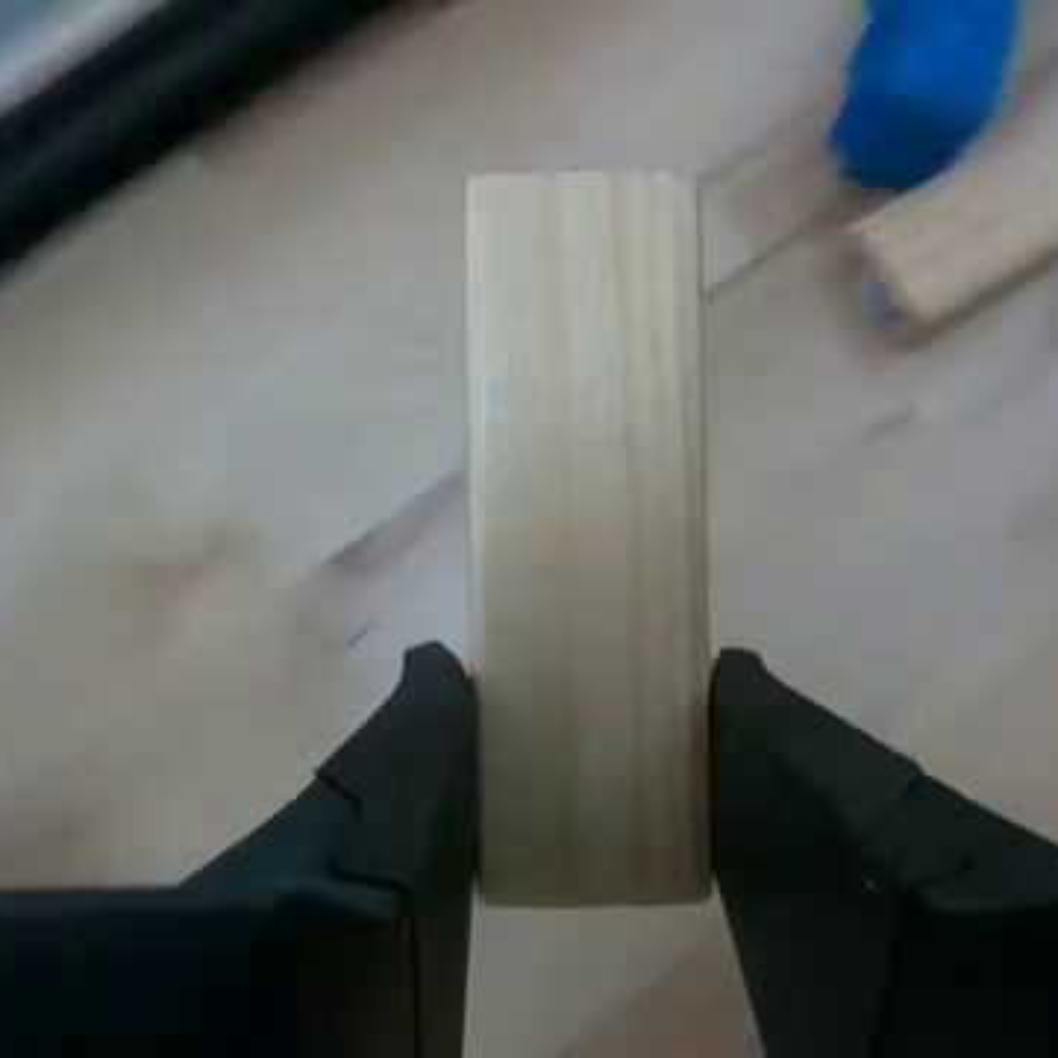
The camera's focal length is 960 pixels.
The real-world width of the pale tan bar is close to 2.4 centimeters.
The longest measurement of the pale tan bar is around 7.4 centimeters.
